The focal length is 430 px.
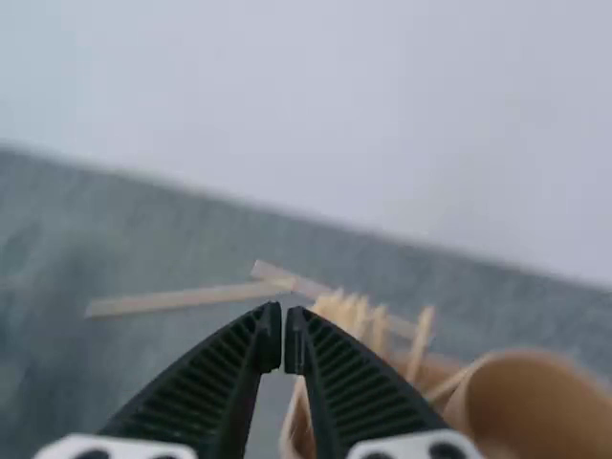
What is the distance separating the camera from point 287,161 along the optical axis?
486 millimetres

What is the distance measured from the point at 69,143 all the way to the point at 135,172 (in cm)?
8.8

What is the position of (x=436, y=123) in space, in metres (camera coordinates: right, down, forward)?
(0.118, -0.103, 0.418)

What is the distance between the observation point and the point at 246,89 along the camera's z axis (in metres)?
0.436

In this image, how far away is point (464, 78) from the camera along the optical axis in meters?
0.384

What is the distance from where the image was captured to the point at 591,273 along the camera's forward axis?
0.504 m

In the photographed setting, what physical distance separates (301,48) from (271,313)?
0.333 meters

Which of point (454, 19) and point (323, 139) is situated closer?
point (454, 19)

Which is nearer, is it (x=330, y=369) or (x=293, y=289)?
(x=330, y=369)

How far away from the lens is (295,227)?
0.499 m

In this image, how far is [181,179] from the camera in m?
0.539

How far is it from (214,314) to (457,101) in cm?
30.0

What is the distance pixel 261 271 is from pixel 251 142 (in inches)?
5.70

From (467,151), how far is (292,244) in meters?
0.206

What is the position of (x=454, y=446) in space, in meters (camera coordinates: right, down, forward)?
(0.025, 0.038, 0.077)

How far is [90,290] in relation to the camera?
0.410 m

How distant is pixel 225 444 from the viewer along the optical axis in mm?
82

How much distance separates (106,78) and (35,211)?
0.542 ft

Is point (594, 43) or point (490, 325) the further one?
point (490, 325)

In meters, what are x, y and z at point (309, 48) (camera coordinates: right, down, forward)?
(-0.005, -0.166, 0.395)

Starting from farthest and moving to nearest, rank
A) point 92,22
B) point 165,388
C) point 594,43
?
point 92,22 > point 594,43 > point 165,388

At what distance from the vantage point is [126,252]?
44.7 centimetres

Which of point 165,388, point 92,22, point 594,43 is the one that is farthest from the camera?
point 92,22
